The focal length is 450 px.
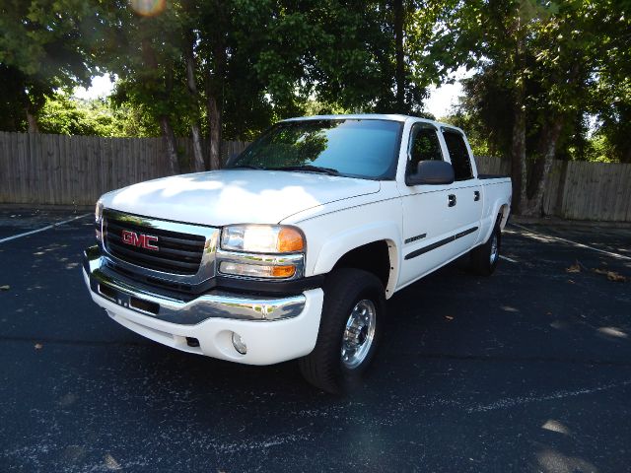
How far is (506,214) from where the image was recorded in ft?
22.4

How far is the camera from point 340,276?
2.95m

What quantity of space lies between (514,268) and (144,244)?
6057 millimetres

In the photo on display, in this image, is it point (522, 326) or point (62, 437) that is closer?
point (62, 437)

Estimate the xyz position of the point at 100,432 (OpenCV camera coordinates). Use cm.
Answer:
(-125, 114, 262)

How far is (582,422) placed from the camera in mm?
2900

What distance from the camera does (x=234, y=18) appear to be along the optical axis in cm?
1087

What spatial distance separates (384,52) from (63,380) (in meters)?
12.4

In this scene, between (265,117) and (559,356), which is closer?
(559,356)

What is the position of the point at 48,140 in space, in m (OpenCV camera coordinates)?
(-7.76, -2.80, 13.11)

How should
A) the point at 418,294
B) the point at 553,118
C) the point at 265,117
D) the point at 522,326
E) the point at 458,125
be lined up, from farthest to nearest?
the point at 458,125
the point at 265,117
the point at 553,118
the point at 418,294
the point at 522,326

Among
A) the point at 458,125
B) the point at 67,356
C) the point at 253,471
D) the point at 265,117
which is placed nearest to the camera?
the point at 253,471

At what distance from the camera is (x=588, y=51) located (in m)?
11.5

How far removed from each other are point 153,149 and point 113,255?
11265mm

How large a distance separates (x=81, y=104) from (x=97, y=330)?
34.5 meters

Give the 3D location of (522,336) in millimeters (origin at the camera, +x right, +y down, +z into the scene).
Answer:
(1968, 953, 4293)

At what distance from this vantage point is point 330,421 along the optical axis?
2824 mm

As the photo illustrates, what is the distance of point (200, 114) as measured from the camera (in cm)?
1269

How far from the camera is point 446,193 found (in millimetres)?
4293

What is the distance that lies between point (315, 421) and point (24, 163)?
538 inches

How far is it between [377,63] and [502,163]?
5.70 metres

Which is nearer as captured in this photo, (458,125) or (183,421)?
(183,421)

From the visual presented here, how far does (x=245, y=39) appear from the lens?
11297 mm
